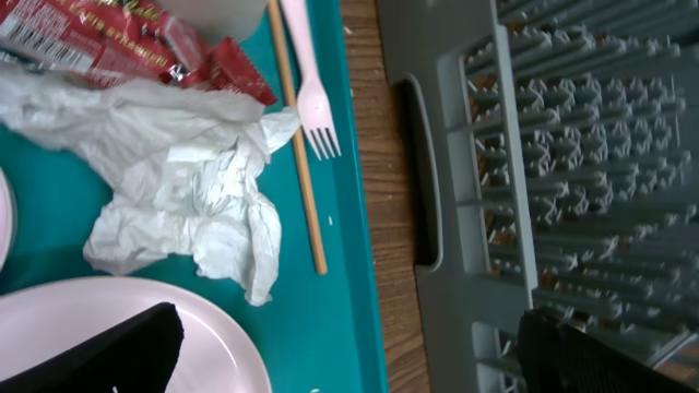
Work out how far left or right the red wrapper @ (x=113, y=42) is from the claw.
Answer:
4.9in left
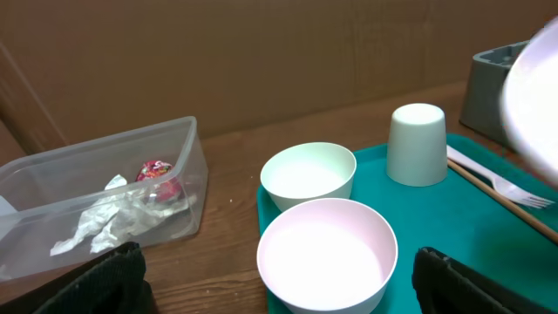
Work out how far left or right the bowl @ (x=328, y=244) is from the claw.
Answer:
1.9in right
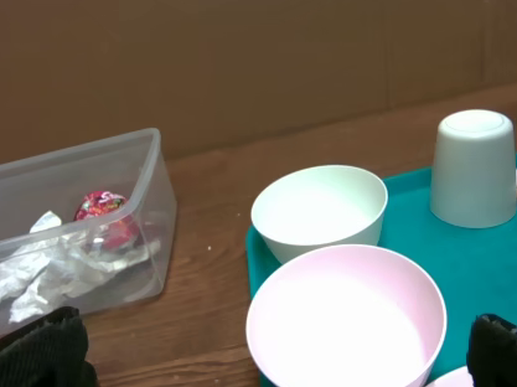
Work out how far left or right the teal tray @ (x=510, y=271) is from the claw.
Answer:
6.9in right
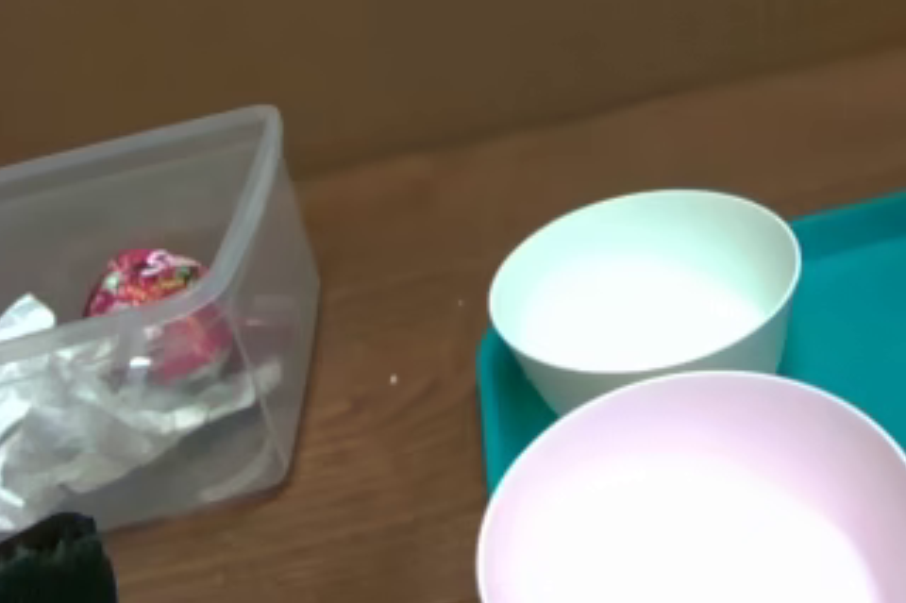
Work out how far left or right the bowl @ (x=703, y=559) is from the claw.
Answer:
1.8in right
